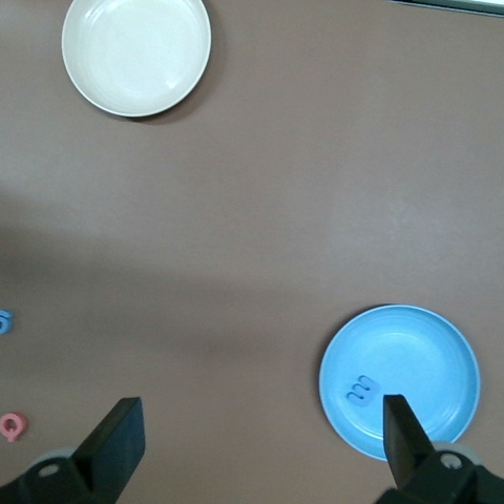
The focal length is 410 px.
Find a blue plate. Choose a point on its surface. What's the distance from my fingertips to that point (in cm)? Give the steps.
Where the fingertips would meet: pixel (264, 401), depth: about 16.4 cm
Blue plate: pixel (397, 349), depth: about 52.0 cm
Ahead = object depth - fingertip depth = 52.0 - 16.4 = 35.6 cm
Right of the fingertips: about 14.7 cm
Down from the fingertips: about 6.3 cm
Total distance = sqrt(ahead^2 + right^2 + down^2) = sqrt(35.6^2 + 14.7^2 + 6.3^2) = 39.0 cm
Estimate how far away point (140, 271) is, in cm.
54.5
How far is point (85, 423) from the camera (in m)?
0.55
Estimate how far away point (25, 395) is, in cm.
55.3
